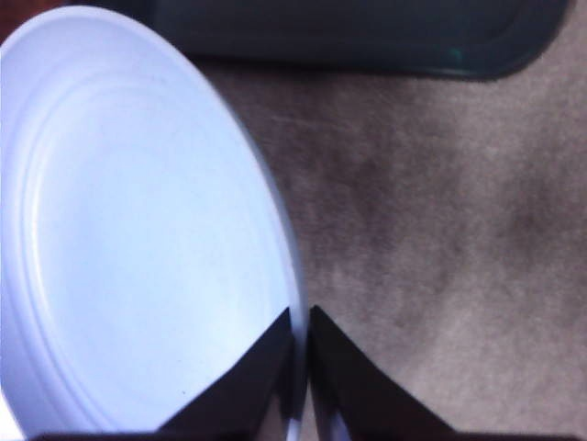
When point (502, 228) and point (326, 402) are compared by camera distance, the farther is point (502, 228).
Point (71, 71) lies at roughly 6.1 inches from the camera.
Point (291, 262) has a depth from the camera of 4.0 inches.
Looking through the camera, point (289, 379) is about 3.6 inches away.
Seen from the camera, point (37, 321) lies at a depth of 8.2 inches.
